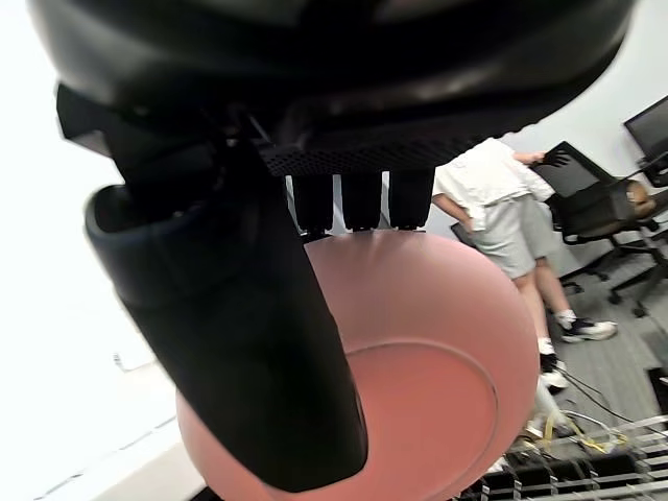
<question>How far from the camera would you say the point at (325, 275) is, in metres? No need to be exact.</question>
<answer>0.10 metres</answer>
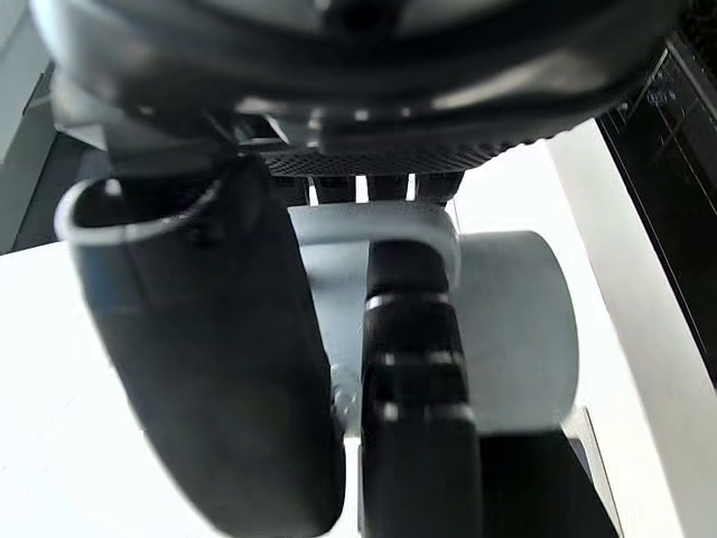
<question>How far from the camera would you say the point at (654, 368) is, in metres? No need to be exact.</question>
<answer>0.18 metres</answer>
